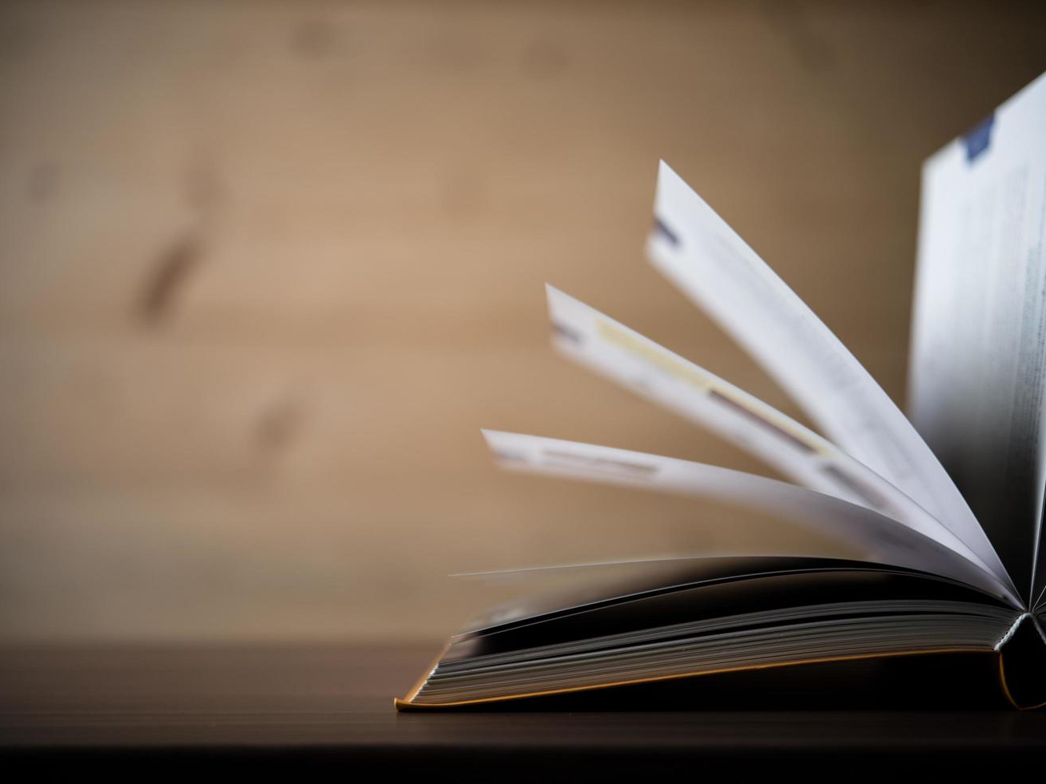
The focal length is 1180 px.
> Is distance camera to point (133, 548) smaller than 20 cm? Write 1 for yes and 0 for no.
0
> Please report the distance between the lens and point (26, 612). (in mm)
456 mm
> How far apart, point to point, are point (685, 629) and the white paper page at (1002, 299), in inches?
5.5 in
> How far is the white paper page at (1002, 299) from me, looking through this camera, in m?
0.340 m
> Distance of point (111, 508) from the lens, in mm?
461 mm
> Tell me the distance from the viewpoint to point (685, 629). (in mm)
280 mm
